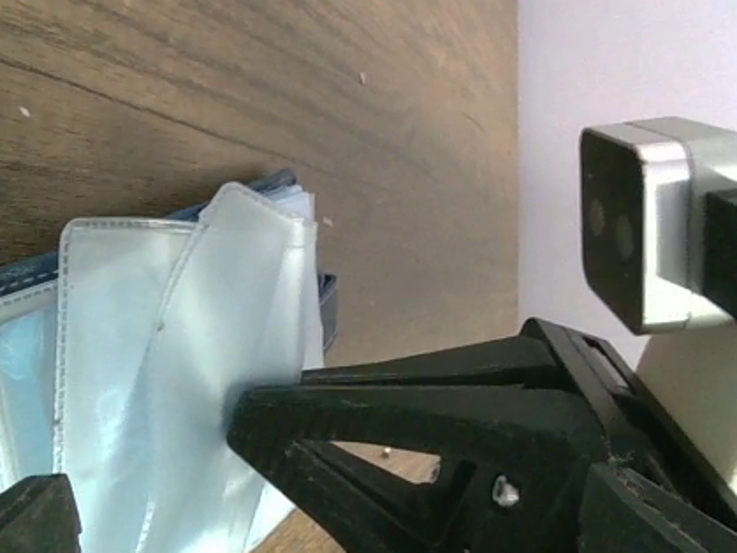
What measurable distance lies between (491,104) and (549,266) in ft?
0.748

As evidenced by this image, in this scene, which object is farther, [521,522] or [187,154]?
[187,154]

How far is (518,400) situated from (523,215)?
62.6cm

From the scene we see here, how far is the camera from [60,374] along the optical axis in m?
0.129

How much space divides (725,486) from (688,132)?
0.071m

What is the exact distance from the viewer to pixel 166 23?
18.0 centimetres

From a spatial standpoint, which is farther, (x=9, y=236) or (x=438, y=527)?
(x=438, y=527)

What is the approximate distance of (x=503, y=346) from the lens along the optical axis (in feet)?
0.605

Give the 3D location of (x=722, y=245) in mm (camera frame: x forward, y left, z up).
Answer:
(135, -67, 6)

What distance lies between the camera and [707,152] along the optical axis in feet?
0.444

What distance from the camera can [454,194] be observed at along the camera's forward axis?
18.61 inches

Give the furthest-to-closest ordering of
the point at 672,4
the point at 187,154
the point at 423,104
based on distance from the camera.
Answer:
the point at 672,4
the point at 423,104
the point at 187,154

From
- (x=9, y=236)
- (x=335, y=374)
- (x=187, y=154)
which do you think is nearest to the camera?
(x=9, y=236)

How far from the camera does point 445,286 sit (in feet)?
1.488

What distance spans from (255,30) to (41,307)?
5.28 inches

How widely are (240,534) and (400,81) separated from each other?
0.839ft

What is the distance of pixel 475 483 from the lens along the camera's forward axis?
16.0 centimetres

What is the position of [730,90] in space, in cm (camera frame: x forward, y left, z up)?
(69.5, -35.8, 18.4)

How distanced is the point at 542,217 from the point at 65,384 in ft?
2.211

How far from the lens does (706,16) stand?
703mm

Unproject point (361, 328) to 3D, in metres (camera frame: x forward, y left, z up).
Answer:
(0.315, 0.004, -0.023)

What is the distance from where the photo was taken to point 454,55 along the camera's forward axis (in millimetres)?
471

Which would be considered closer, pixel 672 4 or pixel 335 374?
pixel 335 374
